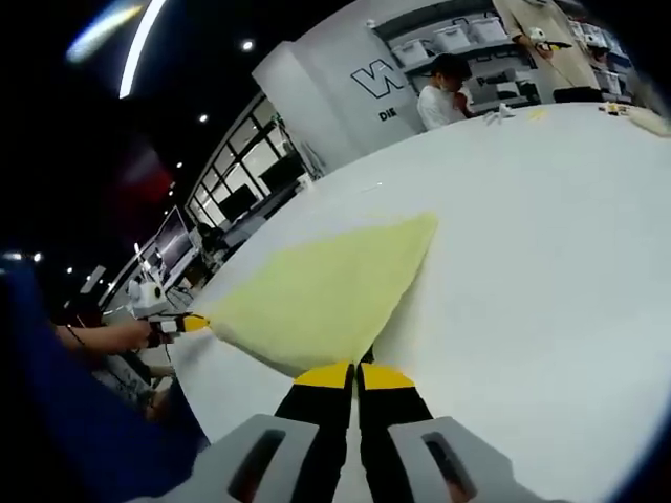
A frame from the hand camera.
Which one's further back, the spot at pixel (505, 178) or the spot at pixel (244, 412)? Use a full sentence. In terms of distance to the camera, between the spot at pixel (505, 178) and the spot at pixel (244, 412) the larger belongs to the spot at pixel (505, 178).
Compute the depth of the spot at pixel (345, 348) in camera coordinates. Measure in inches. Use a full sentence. As far as I can tell, the spot at pixel (345, 348) is 6.4 inches from the camera.
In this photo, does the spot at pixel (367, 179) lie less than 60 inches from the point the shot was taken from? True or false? True
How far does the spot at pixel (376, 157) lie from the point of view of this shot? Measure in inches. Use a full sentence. The distance between the camera and the spot at pixel (376, 157) comes out to 35.1 inches.
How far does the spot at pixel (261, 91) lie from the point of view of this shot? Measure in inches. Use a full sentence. The estimated depth of the spot at pixel (261, 91) from the camera is 109.6 inches.
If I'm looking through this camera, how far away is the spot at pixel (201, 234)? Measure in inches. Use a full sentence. From the lens, the spot at pixel (201, 234) is about 118.4 inches away.
